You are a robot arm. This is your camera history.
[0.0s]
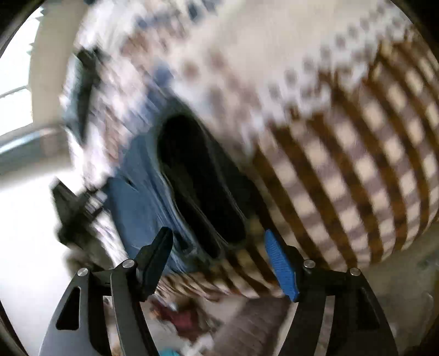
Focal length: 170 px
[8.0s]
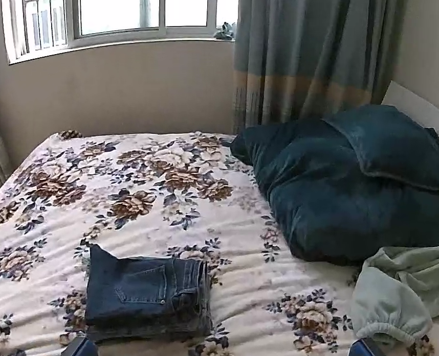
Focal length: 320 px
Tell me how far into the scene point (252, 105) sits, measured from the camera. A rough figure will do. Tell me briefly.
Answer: Around 147 centimeters.
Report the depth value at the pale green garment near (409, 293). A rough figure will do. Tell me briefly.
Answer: Estimated at 61 centimeters.
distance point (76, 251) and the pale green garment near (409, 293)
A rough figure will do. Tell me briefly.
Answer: About 86 centimeters.
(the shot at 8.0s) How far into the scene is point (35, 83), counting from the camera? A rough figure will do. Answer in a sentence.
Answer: Point (35, 83) sits about 148 centimeters away.
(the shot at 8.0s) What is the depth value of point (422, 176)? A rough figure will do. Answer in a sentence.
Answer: It's 77 centimeters away.
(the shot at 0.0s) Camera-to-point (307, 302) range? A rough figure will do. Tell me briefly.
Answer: 5 centimeters or so.
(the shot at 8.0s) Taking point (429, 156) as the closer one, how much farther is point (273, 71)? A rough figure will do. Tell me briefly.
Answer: Roughly 59 centimeters farther from the camera.
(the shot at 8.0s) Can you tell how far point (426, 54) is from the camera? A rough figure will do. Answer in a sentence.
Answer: It's roughly 106 centimeters from the lens.
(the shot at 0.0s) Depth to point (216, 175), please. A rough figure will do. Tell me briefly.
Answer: Approximately 14 centimeters.
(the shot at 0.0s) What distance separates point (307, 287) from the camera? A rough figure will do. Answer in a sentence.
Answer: I'd say 5 centimeters.
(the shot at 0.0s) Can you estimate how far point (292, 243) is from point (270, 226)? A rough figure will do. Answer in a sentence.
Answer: I get 3 centimeters.
